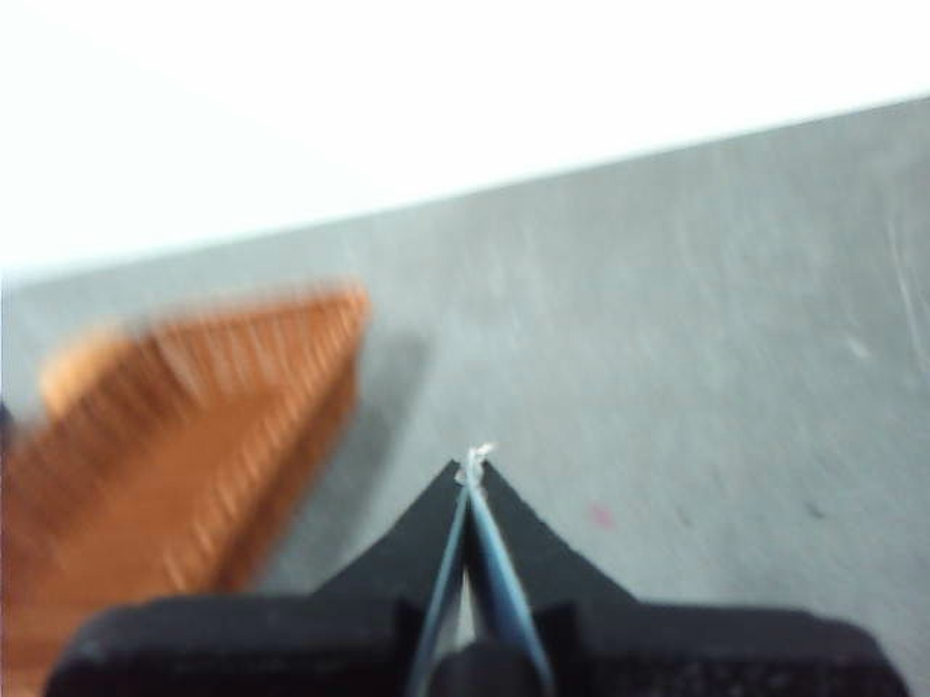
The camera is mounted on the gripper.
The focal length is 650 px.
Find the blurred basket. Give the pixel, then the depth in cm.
[191, 423], 47.0 cm
